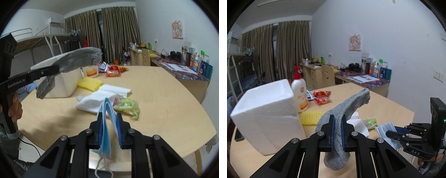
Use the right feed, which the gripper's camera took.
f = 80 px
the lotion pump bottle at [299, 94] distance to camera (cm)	31
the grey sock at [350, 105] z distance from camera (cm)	13
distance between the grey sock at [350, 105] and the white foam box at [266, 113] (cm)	16
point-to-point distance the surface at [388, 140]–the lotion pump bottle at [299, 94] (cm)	34
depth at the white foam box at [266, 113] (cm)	12
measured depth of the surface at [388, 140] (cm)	15
